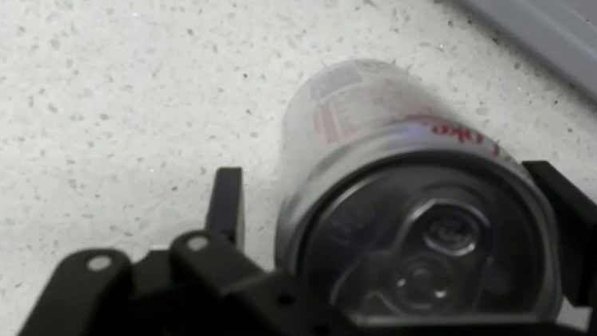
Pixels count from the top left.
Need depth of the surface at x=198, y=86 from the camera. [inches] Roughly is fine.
Close to 8 in.
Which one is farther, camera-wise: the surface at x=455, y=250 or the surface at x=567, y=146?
The farther one is the surface at x=567, y=146.
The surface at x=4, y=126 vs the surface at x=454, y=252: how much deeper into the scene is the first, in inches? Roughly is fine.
Depth difference is 3 in.
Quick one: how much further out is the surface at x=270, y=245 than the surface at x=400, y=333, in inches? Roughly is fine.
By about 5 in.
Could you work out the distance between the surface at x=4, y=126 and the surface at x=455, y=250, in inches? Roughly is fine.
Roughly 7 in.
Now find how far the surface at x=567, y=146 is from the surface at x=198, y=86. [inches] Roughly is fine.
About 5 in.
